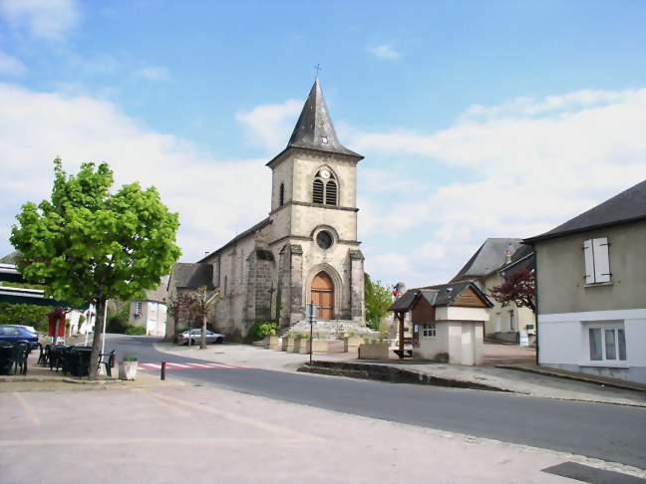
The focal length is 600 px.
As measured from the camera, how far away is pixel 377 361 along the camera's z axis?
69.4ft

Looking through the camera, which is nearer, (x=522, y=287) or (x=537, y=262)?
(x=537, y=262)

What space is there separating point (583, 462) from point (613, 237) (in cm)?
1149

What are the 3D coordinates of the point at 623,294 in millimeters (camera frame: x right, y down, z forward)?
(8132, 1415, 16188)

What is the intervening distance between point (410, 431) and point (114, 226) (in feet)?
30.4

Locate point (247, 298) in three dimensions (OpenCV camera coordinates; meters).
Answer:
(-5.04, 3.77, 40.03)

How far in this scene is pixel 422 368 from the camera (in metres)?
17.4

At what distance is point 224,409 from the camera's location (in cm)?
1024

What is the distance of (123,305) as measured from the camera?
71500 mm

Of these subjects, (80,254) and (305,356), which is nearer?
(80,254)

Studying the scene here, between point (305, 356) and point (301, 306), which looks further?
point (301, 306)

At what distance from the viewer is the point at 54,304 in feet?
67.1

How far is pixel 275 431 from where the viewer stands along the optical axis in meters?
8.09

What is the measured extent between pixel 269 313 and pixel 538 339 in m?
23.5

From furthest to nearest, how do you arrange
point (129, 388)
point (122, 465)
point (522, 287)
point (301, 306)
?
1. point (301, 306)
2. point (522, 287)
3. point (129, 388)
4. point (122, 465)

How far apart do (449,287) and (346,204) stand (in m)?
20.5

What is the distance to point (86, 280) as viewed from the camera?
1535cm

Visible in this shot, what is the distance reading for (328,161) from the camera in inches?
1602

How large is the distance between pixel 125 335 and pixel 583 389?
189 feet

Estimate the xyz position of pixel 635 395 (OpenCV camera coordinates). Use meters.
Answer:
(7.16, 3.53, 13.70)

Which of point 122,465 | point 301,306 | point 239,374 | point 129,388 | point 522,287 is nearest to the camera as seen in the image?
point 122,465

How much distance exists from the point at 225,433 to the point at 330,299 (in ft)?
102

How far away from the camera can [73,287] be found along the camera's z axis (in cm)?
1519
